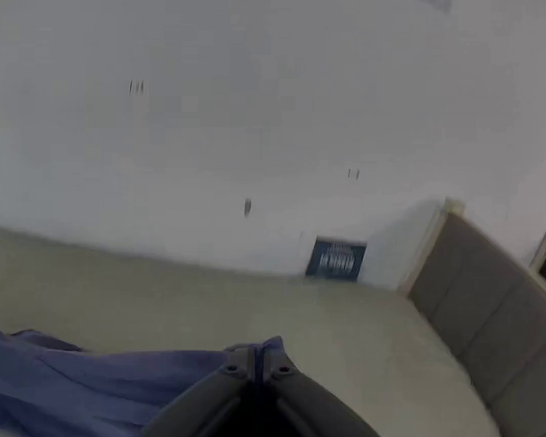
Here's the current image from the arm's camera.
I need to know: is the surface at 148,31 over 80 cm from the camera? No
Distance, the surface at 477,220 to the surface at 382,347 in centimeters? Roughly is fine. 66
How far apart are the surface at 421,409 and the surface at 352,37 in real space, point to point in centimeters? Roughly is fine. 86
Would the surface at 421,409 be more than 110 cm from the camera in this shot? No
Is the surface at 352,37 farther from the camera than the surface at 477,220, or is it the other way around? surface at 477,220
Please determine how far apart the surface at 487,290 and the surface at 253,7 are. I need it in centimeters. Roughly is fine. 88
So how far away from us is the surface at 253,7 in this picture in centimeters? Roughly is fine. 57
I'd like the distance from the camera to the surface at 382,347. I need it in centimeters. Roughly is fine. 62
